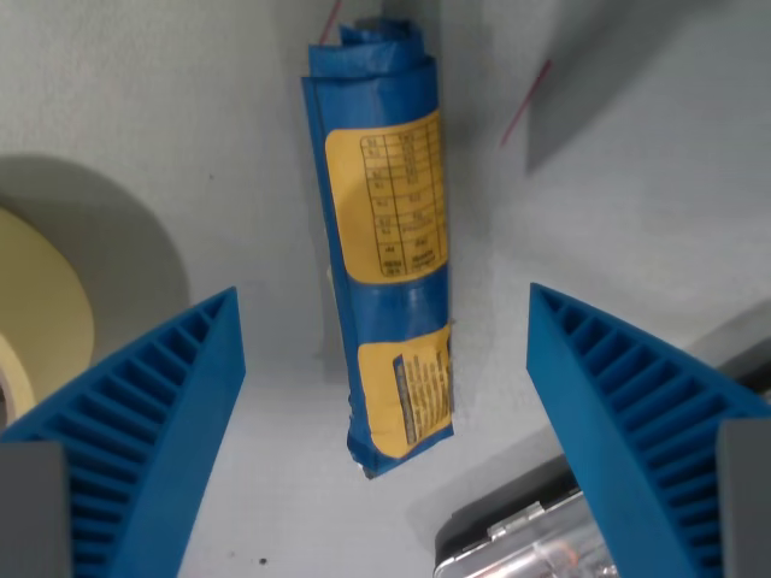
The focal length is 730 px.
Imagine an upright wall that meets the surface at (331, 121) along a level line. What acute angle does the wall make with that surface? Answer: 57 degrees
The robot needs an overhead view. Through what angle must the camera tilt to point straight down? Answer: 26 degrees
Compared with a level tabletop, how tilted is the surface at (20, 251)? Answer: 89 degrees
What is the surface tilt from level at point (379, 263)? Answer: 9 degrees
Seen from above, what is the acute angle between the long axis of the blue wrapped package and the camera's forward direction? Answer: 6 degrees
